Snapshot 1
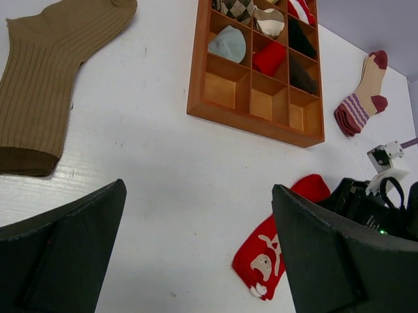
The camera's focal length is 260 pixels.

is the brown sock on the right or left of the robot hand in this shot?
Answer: left
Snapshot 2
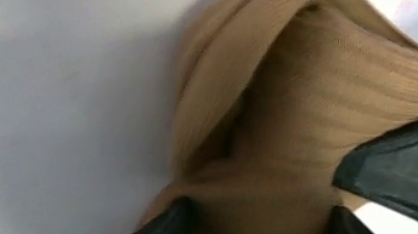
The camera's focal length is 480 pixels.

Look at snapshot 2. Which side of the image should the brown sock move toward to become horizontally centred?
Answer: left
